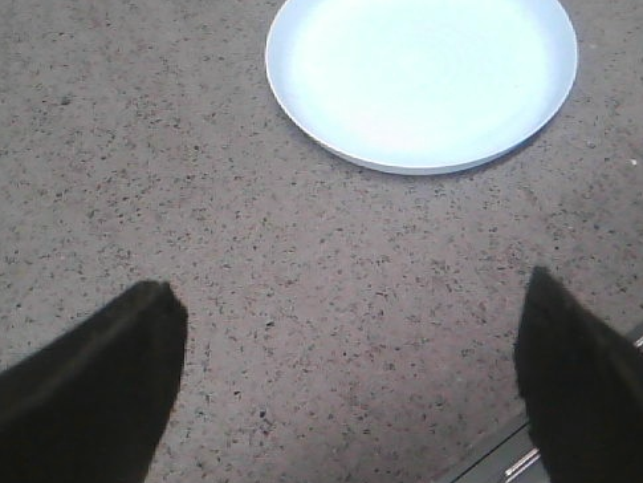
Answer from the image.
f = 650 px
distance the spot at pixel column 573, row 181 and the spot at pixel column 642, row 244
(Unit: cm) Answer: 4.7
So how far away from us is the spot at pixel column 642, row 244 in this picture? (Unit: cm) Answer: 32.1
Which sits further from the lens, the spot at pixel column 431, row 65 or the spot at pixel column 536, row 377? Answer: spot at pixel column 431, row 65
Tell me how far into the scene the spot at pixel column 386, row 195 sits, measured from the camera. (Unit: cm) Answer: 34.8
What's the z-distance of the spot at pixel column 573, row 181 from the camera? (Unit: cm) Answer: 34.2
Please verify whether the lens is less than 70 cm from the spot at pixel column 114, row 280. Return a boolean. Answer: true
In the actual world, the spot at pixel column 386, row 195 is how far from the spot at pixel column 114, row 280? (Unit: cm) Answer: 14.7
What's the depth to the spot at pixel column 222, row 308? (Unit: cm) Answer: 32.7
